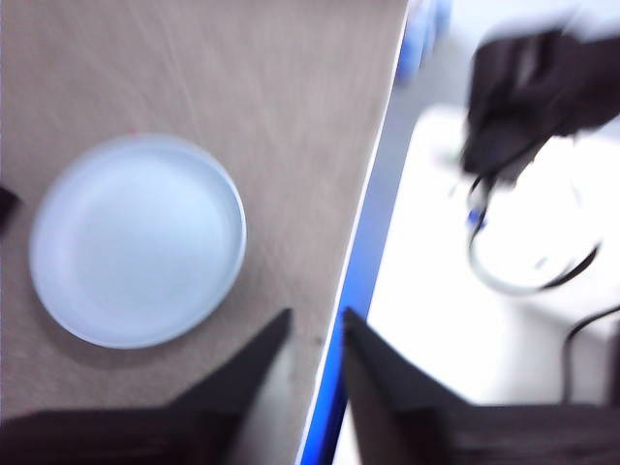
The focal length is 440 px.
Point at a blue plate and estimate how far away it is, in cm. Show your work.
Location: (137, 254)
Endpoints: (57, 323), (218, 163)
Span in pixels = sqrt((218 - 57)^2 + (323 - 163)^2) = 227 px
True span: about 20.2 cm
Depth = focal length * true span / span in pixels = 440 * 20.2 / 227 = 39.2 cm
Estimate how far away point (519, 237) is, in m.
0.423
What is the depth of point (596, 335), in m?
0.393
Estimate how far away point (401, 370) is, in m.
0.091
